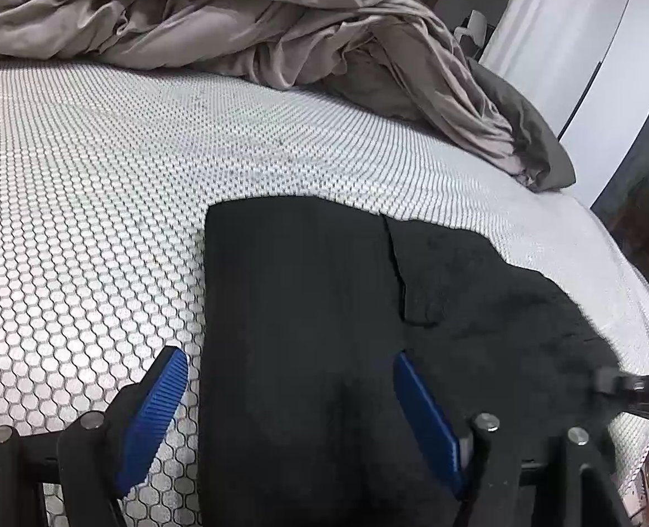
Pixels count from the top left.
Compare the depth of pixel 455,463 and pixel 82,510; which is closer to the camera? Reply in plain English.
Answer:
Pixel 82,510.
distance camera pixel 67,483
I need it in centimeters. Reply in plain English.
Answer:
Depth: 4.4 cm.
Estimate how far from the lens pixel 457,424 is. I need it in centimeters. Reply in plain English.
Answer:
I'd say 7.8 cm.
